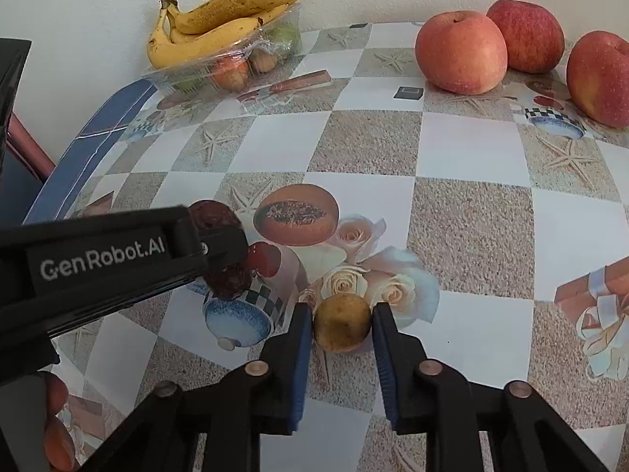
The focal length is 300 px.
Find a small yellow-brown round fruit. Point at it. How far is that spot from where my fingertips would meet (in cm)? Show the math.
Where the fingertips would meet: at (341, 317), depth ≈ 12.9 cm
Small yellow-brown round fruit: at (341, 323), depth ≈ 11.4 cm
Ahead = object depth - fingertip depth = 11.4 - 12.9 = -1.5 cm
Right of the fingertips ≈ 0.0 cm
Down from the fingertips ≈ -0.2 cm
Straight-line distance = √(ahead² + right² + down²) = √((-1.5)² + 0.0² + (-0.2)²) = 1.5 cm
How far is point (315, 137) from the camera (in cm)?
19.9
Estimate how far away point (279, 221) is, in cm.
17.2
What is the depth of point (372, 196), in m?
0.164
